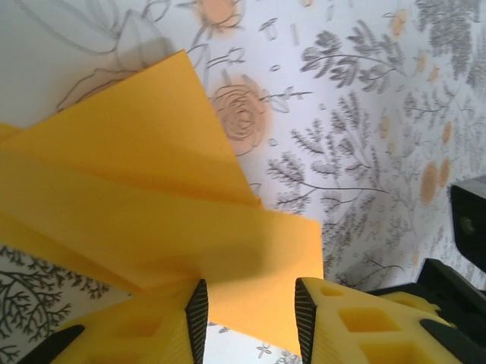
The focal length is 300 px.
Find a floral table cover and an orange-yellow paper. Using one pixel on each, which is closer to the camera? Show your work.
Floral table cover: pixel (348, 101), depth ≈ 15.8 cm
Orange-yellow paper: pixel (125, 191), depth ≈ 7.9 cm
Comparison: 7.9 < 15.8
Closer: orange-yellow paper
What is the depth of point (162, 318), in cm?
6.8
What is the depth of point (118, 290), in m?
0.090
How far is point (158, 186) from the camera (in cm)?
8.6
